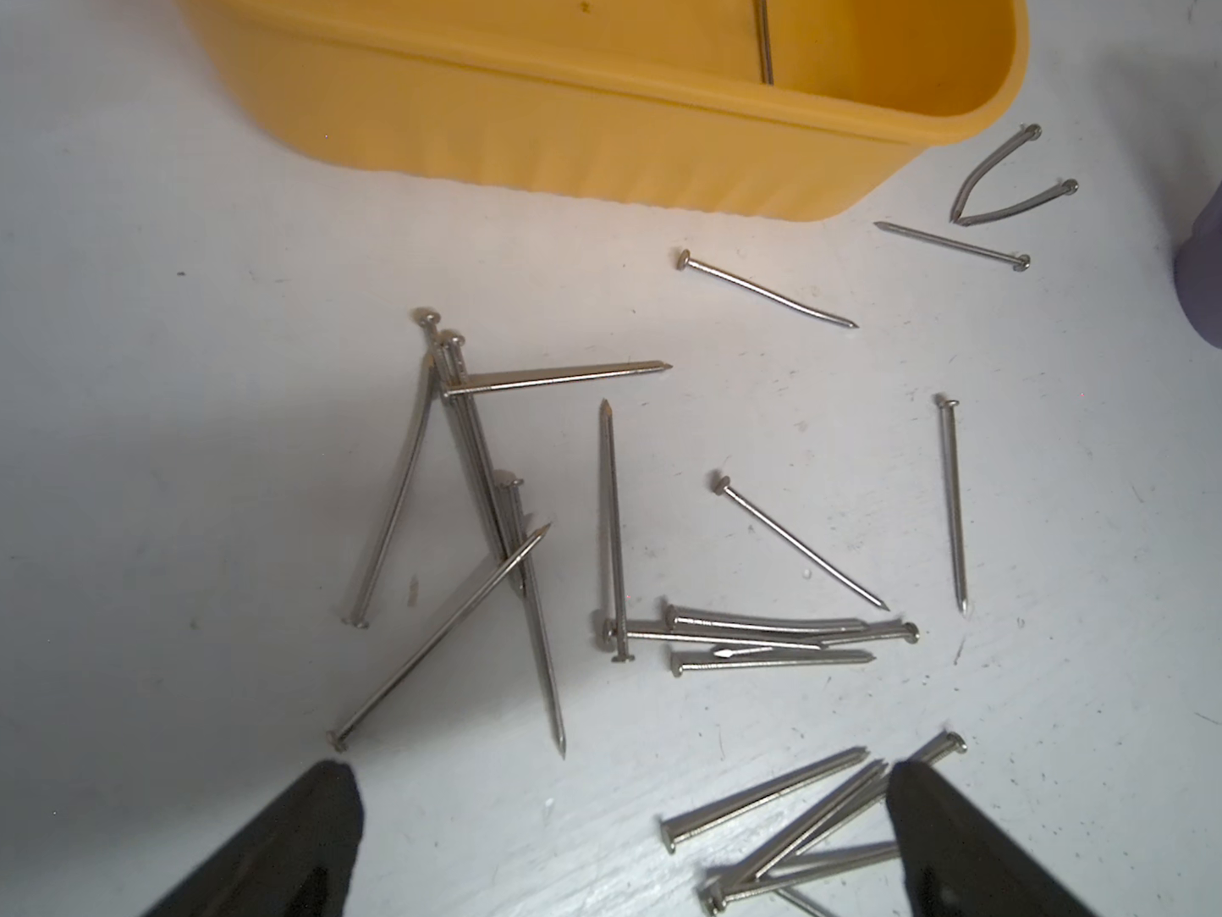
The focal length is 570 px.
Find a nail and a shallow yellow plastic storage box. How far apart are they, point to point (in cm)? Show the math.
Nail: at (724, 486), depth: about 18.6 cm
Shallow yellow plastic storage box: at (578, 80), depth: about 13.0 cm
Offset in the image plane: about 9.9 cm
Depth offset = 18.6 - 13.0 = 5.6 cm
Straight-line distance = sqrt(offset in the image plane^2 + depth offset^2) = sqrt(9.9^2 + 5.6^2) = 11.4 cm
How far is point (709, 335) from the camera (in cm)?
19.8
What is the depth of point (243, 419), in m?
0.151
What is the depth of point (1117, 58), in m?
0.298
